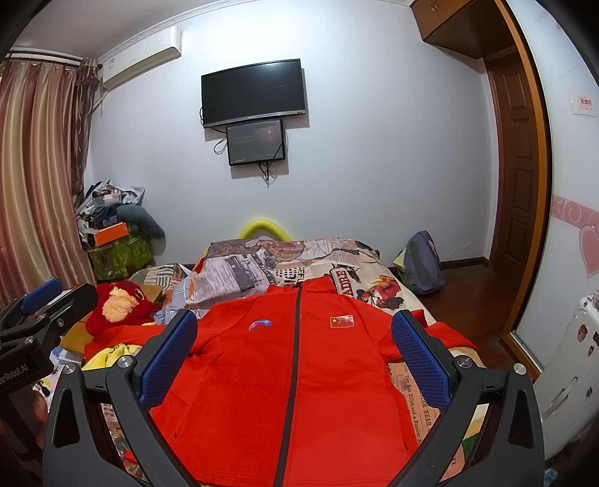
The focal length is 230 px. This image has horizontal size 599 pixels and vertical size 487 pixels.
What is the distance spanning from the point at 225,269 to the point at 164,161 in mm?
1272

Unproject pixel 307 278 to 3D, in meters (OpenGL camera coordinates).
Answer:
(0.052, -0.101, -0.775)

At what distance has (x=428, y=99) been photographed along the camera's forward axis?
1267mm

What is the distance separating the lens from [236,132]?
1.365m

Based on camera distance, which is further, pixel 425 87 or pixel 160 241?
pixel 160 241

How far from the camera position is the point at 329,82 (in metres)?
1.286

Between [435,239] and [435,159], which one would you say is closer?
[435,159]

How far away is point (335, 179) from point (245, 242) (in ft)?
2.946

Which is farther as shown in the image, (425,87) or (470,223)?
(470,223)

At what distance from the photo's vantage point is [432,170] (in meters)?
1.464

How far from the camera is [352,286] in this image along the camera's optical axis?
72.2 cm

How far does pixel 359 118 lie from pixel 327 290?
129.6 cm

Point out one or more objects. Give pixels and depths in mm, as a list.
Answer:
- red jacket [295,378]: 375 mm
- bed [359,259]: 854 mm

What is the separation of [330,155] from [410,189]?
657mm

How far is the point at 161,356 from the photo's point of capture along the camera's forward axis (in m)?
0.072

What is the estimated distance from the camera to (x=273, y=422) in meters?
0.269

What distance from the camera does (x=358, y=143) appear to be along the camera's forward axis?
1.435 m

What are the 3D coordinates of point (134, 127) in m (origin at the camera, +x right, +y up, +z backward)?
(-1.316, 1.008, -1.382)
